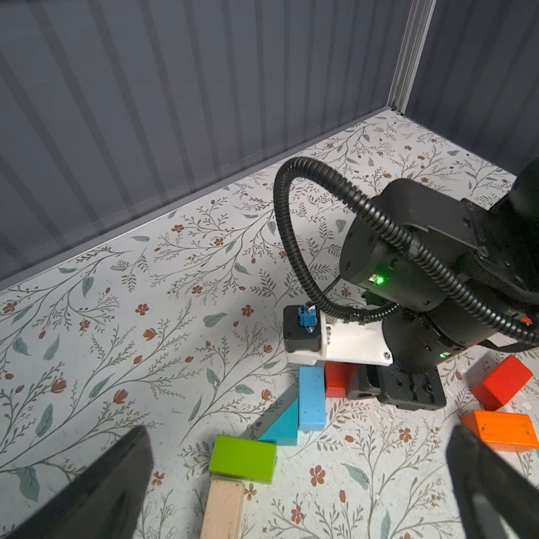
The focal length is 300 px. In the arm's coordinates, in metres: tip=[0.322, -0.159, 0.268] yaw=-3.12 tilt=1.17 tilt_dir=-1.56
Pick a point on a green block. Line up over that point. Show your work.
Green block: pixel (245, 459)
Spot straight below the gripper: (291, 509)
Gap right in the image ≈ -0.044 m
Gap up in the image ≈ 0.034 m
Image right, in the arm's axes = (cos(yaw), sin(yaw)) = (cos(-3.12), sin(-3.12)) = (-1.000, -0.022)
Image up, in the arm's axes = (-sin(yaw), cos(yaw)) = (0.022, -1.000)
Move = gap right * image right + gap up * image up = -0.044 * (-1.000, -0.022) + 0.034 * (0.022, -1.000) = (0.045, -0.033) m
Target = tip + move = (0.322, -0.159) + (0.045, -0.033) = (0.367, -0.192) m
Distance to move = sqrt(0.045^2 + (-0.033)^2) = 0.056 m
Lined up already (within 0.02 m)? 0.056 >= 0.02, so no
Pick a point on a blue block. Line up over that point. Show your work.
Blue block: pixel (311, 375)
Spot straight below the gripper: (291, 509)
Gap right in the image ≈ 0.020 m
Gap up in the image ≈ 0.110 m
Image right, in the arm's axes = (cos(yaw), sin(yaw)) = (cos(-3.12), sin(-3.12)) = (-1.000, -0.022)
Image up, in the arm's axes = (-sin(yaw), cos(yaw)) = (0.022, -1.000)
Move = gap right * image right + gap up * image up = 0.020 * (-1.000, -0.022) + 0.110 * (0.022, -1.000) = (-0.018, -0.110) m
Target = tip + move = (0.322, -0.159) + (-0.018, -0.110) = (0.304, -0.269) m
Distance to move = sqrt((-0.018)^2 + (-0.110)^2) = 0.111 m
Lined up already (within 0.02 m)? 0.111 >= 0.02, so no
